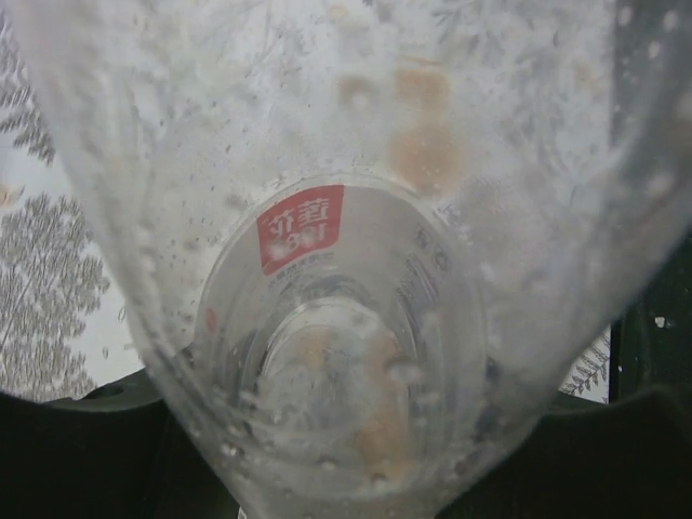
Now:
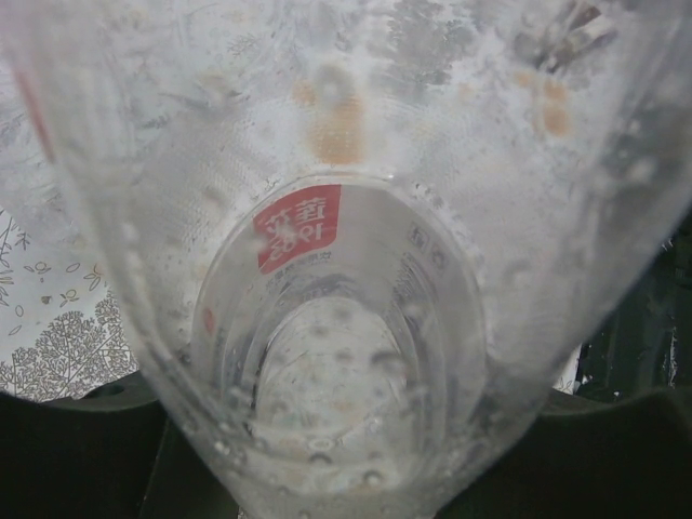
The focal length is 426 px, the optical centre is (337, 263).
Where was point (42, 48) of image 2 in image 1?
out of view
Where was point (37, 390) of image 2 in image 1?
out of view
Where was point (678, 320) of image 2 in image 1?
out of view
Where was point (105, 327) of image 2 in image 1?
[18, 270]
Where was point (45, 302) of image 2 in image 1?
out of view
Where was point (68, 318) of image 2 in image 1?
out of view
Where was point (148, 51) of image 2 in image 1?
out of view
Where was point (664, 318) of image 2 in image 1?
out of view
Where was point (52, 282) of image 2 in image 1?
out of view
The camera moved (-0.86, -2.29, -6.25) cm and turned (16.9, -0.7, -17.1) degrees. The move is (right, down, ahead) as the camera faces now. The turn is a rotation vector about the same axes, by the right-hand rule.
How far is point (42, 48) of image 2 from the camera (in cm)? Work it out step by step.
In image 1: out of view, so can't triangulate
Depth by eye: about 27.4 cm
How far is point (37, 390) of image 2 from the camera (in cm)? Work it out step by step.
In image 1: out of view, so can't triangulate
Depth by eye: about 24.2 cm
